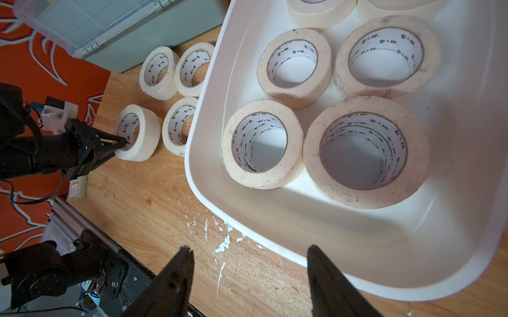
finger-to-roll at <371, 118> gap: 19.9 cm
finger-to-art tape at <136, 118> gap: 43.4 cm
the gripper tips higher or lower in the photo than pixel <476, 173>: lower
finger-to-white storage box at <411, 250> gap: 20.7 cm
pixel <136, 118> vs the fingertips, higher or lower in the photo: higher
